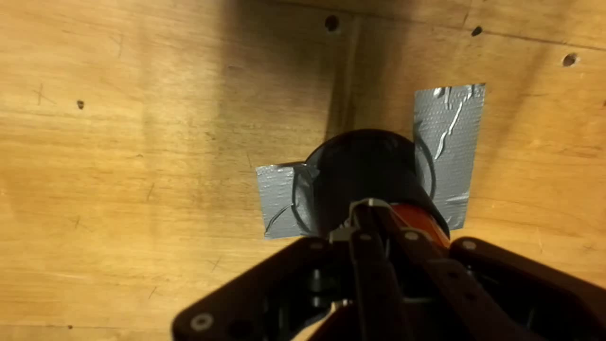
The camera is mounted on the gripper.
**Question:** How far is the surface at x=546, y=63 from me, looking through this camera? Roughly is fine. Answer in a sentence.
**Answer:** The depth is 0.23 m.

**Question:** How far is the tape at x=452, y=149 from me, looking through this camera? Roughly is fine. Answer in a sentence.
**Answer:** The depth is 0.25 m.

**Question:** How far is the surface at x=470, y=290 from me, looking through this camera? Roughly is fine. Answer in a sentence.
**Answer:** The depth is 0.09 m.

